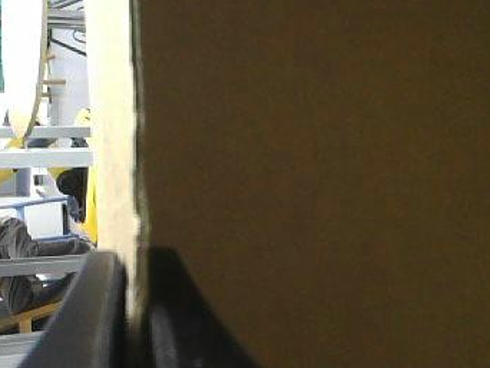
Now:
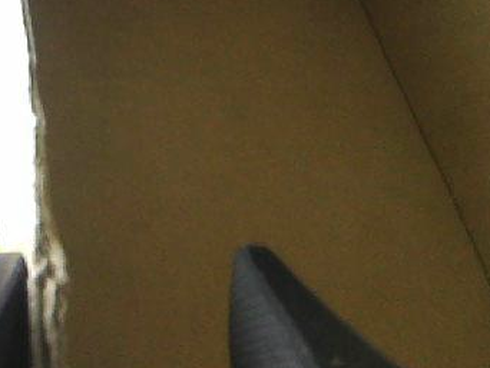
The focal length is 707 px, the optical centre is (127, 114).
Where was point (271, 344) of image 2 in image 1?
on the gripper
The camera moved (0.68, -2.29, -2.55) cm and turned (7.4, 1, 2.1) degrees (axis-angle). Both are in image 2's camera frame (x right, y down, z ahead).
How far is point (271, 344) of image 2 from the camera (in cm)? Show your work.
In image 1: it moves with the camera, so can't triangulate
Depth by eye ≈ 9.2 cm
